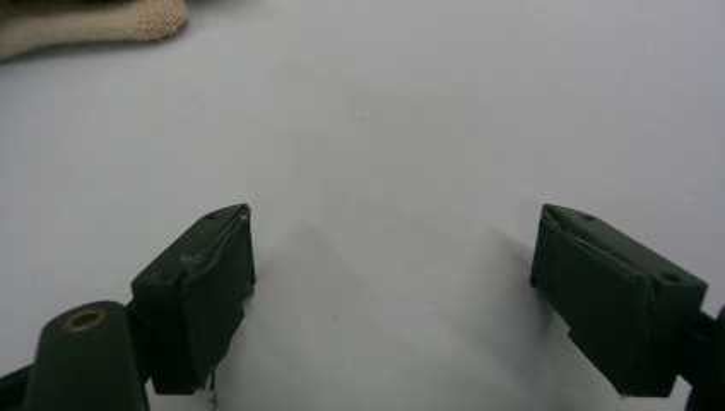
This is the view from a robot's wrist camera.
Say the depth of the surface at x=178, y=209.
A. 0.06 m
B. 0.03 m
C. 0.23 m
D. 0.12 m
D.
Report the depth value at the surface at x=216, y=274.
A. 0.04 m
B. 0.07 m
C. 0.12 m
B.
distance camera the surface at x=43, y=153
A. 0.13 m
B. 0.56 m
C. 0.28 m
A.
